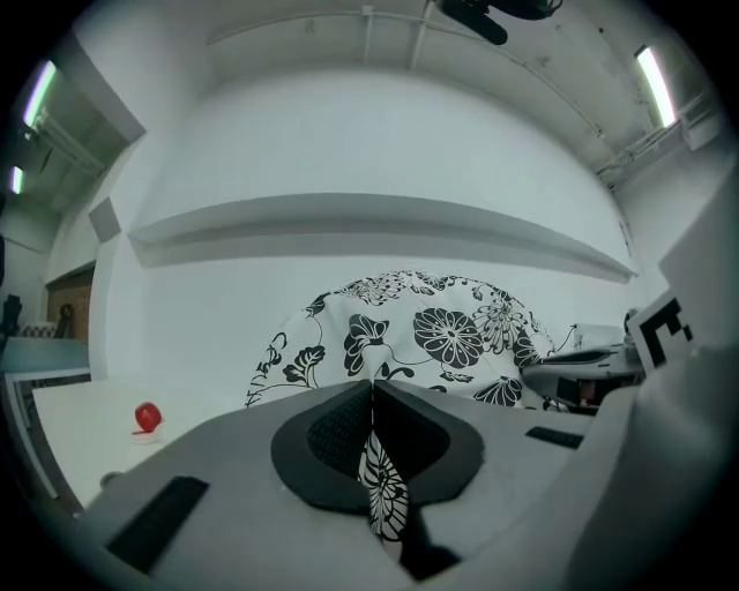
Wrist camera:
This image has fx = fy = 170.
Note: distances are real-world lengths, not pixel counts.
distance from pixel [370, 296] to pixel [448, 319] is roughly 3 inches
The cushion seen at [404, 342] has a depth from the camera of 6 inches.
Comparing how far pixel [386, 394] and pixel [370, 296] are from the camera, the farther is pixel [370, 296].
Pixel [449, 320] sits 7 inches from the camera.
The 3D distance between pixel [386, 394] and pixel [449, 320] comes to 5 inches.
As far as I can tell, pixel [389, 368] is 5 inches from the camera.
